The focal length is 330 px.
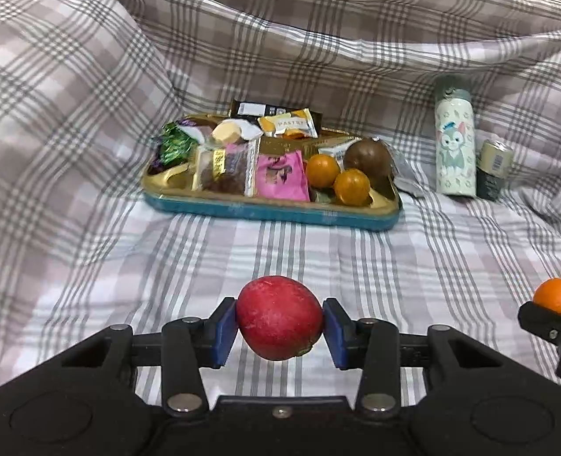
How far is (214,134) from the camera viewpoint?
16.05 inches

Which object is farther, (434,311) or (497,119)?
(497,119)

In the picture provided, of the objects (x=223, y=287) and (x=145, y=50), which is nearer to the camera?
(x=223, y=287)

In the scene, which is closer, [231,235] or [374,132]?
[231,235]

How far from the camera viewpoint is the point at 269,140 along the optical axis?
0.414m

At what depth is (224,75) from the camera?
0.458 meters

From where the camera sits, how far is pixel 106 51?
331 mm

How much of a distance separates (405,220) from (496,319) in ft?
0.526

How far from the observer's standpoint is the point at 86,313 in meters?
0.234

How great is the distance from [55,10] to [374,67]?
0.438 metres

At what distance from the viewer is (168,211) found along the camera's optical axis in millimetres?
347

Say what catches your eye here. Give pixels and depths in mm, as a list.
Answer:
- checked cloth (60, 140): 273 mm
- brown round fruit (369, 157): 370 mm
- red apple (278, 323): 131 mm
- white cat-print bottle (455, 140): 420 mm
- small can (494, 168): 424 mm
- mandarin (558, 298): 145 mm

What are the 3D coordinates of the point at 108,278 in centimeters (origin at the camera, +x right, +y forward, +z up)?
(-15.0, 25.6, -4.4)

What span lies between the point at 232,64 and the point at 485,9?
0.397 meters

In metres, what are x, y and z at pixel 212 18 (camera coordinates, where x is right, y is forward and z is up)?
(-0.092, 0.368, 0.279)

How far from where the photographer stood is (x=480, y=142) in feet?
1.501

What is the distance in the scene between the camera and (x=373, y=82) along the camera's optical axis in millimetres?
457

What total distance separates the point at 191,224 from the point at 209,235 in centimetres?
2.4
